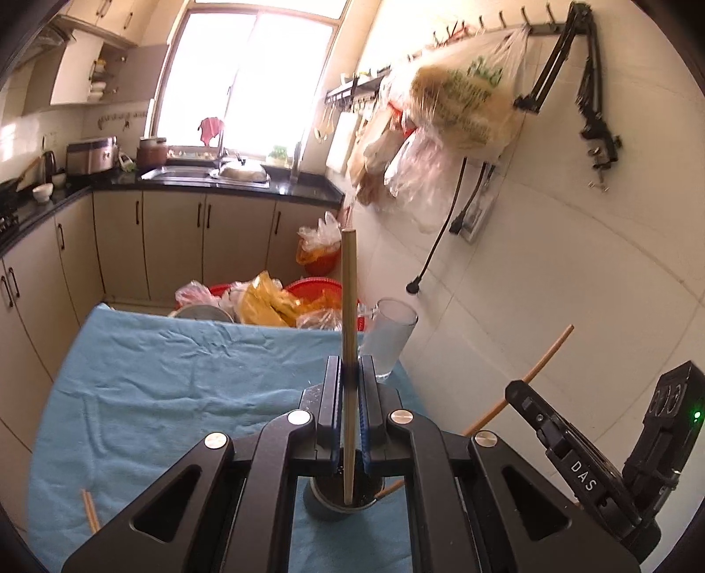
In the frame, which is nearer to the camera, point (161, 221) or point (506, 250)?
point (506, 250)

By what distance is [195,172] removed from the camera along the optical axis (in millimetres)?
1278

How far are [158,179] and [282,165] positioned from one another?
0.86 meters

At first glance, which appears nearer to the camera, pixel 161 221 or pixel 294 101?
pixel 161 221

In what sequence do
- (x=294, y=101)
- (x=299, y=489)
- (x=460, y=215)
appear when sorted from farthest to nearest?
(x=294, y=101) > (x=460, y=215) > (x=299, y=489)

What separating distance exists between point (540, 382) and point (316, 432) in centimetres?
46.0

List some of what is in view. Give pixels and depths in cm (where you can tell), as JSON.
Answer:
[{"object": "white tiled wall", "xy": [573, 287], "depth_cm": 32.6}, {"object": "wooden chopstick", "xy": [349, 309]}, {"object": "dark holder cup", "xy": [339, 502]}, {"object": "blue cloth", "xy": [176, 387], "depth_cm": 36.0}]

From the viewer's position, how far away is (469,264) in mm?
561

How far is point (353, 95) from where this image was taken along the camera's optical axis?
1.07 m

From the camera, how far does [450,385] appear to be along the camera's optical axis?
0.58 meters

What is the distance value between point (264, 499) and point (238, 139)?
1986mm

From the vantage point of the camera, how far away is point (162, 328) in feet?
1.47

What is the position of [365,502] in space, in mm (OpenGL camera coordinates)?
(17, -226, -229)

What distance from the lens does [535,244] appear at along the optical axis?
0.40m

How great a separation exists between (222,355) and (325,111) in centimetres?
166.4

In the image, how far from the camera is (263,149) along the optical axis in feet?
5.28

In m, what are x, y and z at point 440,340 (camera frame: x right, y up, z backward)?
(0.220, -0.114, -0.629)

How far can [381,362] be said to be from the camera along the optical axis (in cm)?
50.8
